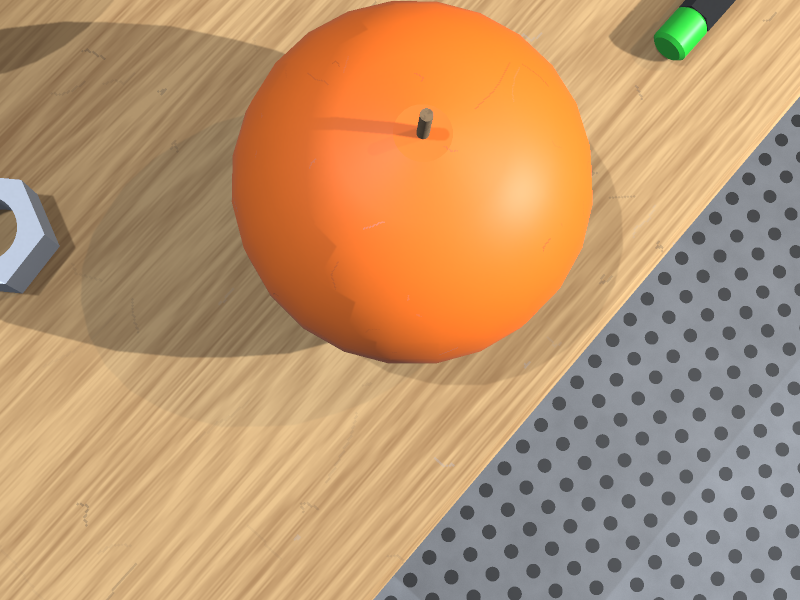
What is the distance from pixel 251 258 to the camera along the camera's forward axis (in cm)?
22.4

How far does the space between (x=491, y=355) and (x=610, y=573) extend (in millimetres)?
755

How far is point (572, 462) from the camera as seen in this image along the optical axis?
97.9 cm

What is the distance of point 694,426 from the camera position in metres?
0.989

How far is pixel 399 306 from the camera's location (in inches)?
8.11

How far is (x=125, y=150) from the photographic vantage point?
27.1 centimetres

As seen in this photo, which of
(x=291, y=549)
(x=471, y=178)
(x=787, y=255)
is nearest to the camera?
(x=471, y=178)

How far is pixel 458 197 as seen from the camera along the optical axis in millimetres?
199

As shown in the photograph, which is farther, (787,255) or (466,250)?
(787,255)

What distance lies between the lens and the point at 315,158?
20.2 cm

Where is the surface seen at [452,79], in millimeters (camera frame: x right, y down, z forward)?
(10, -42, 202)

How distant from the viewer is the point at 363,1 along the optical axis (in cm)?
28.0

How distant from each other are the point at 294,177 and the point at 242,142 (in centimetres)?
2.1

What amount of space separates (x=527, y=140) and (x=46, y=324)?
132 millimetres

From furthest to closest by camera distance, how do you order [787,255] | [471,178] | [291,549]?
[787,255] → [291,549] → [471,178]

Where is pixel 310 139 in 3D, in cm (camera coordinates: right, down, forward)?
(-1.7, -3.1, 20.2)

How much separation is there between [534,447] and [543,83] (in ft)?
2.604

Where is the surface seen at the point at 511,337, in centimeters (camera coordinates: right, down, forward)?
(2.8, 1.0, 26.7)

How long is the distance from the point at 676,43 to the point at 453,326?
11.2 cm

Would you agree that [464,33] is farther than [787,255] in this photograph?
No

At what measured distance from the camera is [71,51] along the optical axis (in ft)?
0.900

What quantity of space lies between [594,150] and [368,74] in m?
0.094

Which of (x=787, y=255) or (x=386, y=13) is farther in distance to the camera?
(x=787, y=255)
